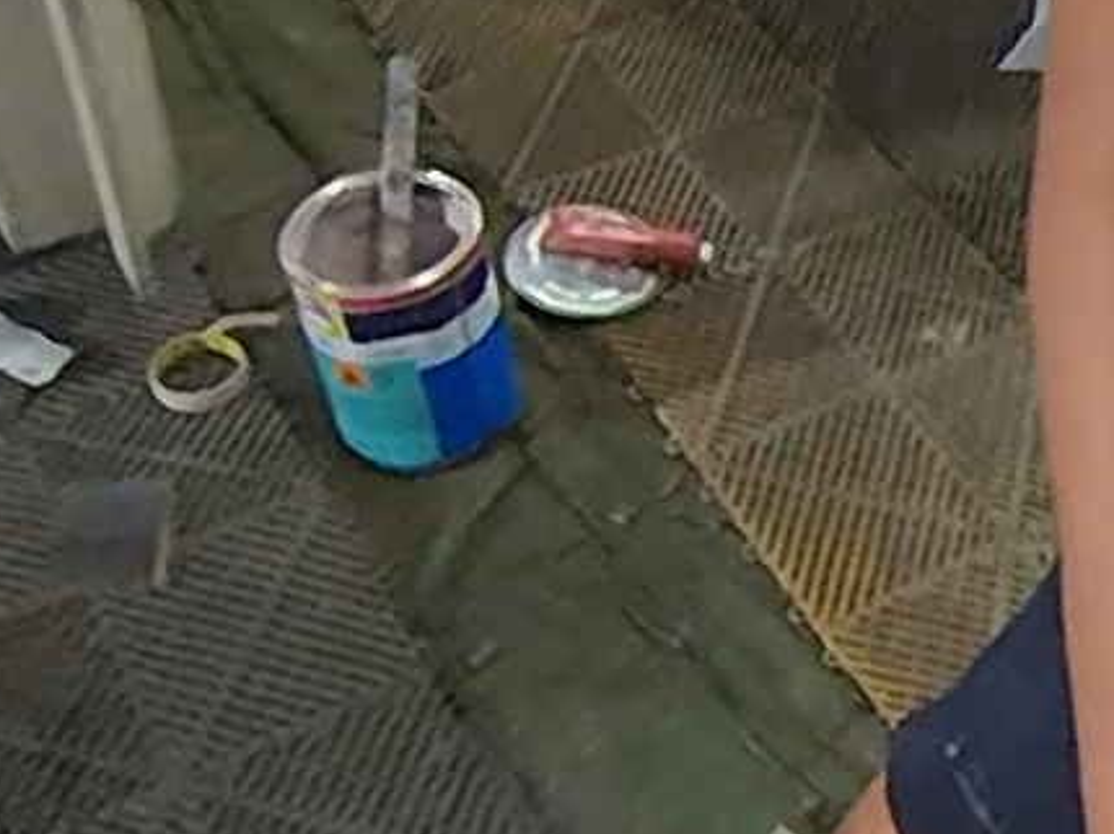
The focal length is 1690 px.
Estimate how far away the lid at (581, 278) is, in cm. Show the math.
Endpoints: (502, 274), (658, 275)
Actual size ≈ 15.3 cm
Size in the image = √((658 - 502)² + (275 - 274)²) = 156 px
Distance from the camera = focal length · actual size / size in the image = 1690 · 15.3 / 156 = 165.8 cm
